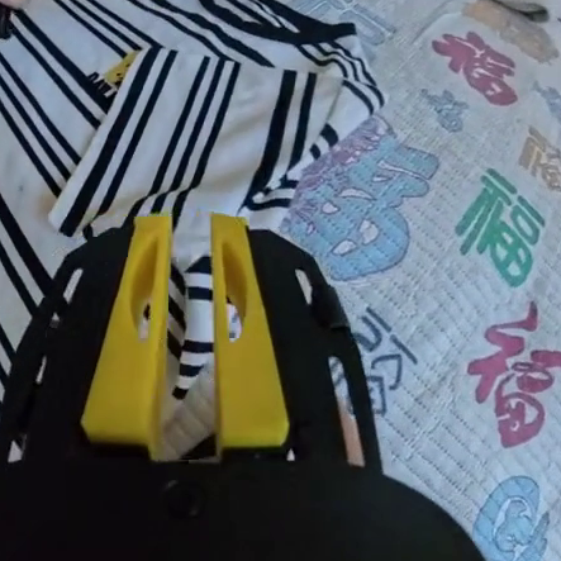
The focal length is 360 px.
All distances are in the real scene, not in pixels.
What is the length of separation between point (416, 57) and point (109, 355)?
41.7 cm

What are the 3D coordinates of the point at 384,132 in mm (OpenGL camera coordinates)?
(98, 126, -301)

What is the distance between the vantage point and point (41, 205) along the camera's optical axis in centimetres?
23.7

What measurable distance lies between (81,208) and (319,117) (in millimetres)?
214

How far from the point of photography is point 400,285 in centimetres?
26.1

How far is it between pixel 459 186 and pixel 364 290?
132mm

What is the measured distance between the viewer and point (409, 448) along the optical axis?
0.777 feet

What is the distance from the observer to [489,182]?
0.978 ft

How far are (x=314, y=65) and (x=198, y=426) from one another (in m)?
0.32

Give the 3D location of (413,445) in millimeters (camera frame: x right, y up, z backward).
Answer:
(97, -115, -238)

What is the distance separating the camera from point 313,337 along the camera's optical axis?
3.26 inches

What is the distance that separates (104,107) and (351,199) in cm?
23.0

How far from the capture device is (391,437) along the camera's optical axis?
9.33 inches

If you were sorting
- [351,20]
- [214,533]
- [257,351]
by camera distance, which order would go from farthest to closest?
[351,20] → [257,351] → [214,533]

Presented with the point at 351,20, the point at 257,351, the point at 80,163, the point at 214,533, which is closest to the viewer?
the point at 214,533

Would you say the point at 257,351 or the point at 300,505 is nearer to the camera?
the point at 300,505

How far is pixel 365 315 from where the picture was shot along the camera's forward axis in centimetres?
25.4

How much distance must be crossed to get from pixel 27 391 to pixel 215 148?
24.3 centimetres

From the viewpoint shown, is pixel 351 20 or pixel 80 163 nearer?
pixel 80 163

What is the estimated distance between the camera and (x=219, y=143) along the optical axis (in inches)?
10.50

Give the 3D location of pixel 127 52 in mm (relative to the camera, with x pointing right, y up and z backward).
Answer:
(-144, 226, -283)

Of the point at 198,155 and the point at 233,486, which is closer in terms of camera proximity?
the point at 233,486

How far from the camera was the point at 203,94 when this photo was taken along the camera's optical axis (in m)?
0.28
